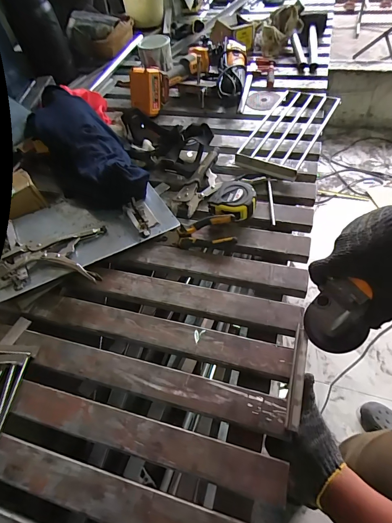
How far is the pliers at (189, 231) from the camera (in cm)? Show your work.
Edges: (159, 240), (234, 217)
True size parallel to the image plane: about 15.5 cm
Size in the image = sqrt((234 - 159)^2 + (240 - 217)^2) = 78 px
Focal length: about 310 px
Distance from the camera = focal length * true size / size in the image = 310 * 15.5 / 78 = 61.6 cm
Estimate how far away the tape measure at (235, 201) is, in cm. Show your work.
Edges: (207, 201), (256, 201)
True size parallel to the image plane: about 10.0 cm
Size in the image = 256 - 207 = 49 px
Distance from the camera = focal length * true size / size in the image = 310 * 10.0 / 49 = 63.3 cm
